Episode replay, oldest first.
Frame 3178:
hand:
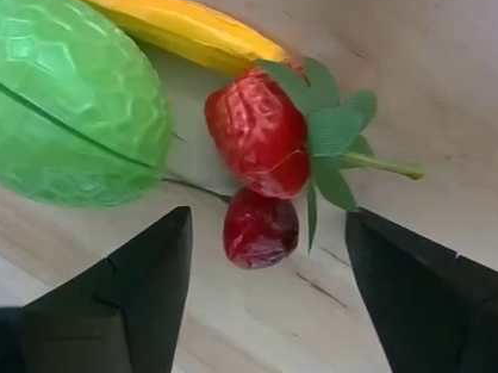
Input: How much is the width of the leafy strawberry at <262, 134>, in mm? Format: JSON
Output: {"answer_mm": 20}
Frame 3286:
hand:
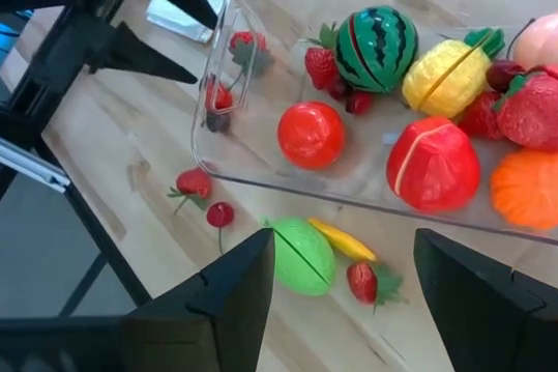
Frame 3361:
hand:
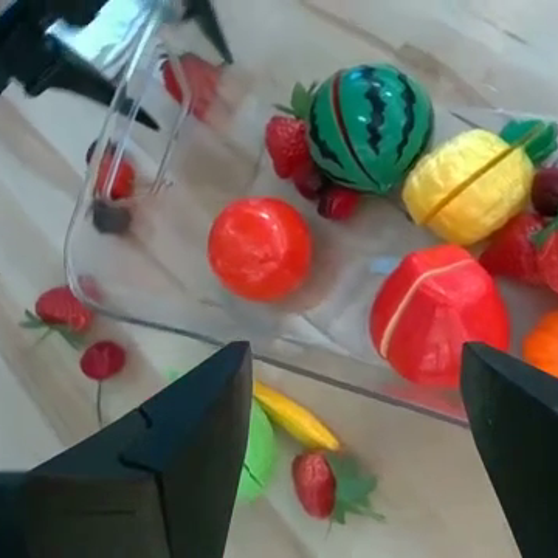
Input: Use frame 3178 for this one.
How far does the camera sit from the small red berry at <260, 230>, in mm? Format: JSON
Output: {"answer_mm": 99}
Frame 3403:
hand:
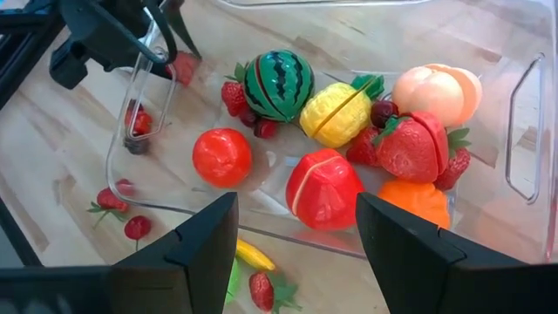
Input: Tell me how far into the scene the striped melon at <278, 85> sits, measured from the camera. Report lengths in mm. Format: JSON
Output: {"answer_mm": 237}
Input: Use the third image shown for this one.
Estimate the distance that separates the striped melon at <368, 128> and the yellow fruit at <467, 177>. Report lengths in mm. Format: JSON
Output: {"answer_mm": 52}
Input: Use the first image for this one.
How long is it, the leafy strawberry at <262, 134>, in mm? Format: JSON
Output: {"answer_mm": 30}
